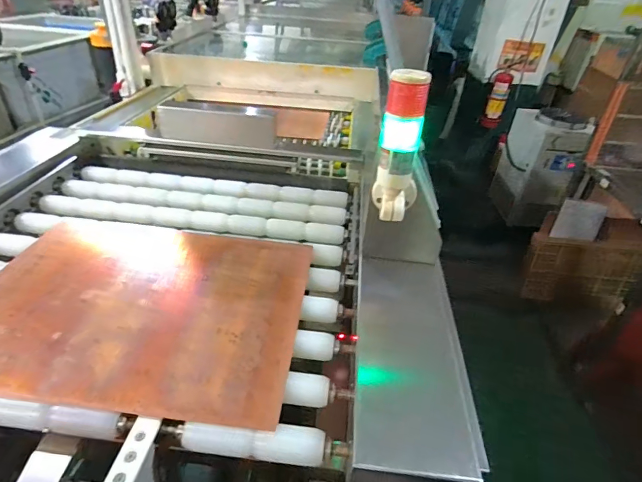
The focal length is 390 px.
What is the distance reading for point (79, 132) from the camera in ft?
3.678

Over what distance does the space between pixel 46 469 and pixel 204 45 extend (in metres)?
2.313

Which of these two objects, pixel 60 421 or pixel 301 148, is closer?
pixel 60 421

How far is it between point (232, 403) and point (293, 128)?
43.36 inches

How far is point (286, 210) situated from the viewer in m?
0.944

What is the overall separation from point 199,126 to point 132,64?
0.708 metres

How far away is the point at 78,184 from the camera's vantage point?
3.221ft

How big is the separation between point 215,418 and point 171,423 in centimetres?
5.7

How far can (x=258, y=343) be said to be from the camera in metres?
0.603

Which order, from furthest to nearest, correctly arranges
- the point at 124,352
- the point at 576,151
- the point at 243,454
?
the point at 576,151 > the point at 124,352 > the point at 243,454

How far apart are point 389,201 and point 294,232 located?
0.352m

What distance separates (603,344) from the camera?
1.529 m

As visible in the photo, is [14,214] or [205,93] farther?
[205,93]

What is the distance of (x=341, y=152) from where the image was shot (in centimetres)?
127.0

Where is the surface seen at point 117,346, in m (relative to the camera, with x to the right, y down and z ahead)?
(-0.309, 0.160, 0.589)

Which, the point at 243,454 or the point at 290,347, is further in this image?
the point at 290,347

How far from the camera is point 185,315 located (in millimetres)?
647

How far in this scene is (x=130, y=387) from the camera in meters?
0.533

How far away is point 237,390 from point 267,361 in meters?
0.062

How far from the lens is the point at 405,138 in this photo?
520mm

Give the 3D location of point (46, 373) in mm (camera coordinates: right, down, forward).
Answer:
(-383, 185, 540)

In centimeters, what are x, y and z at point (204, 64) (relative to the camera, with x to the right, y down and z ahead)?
(-47.9, -72.2, 158.8)

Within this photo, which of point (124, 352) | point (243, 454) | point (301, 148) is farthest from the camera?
point (301, 148)
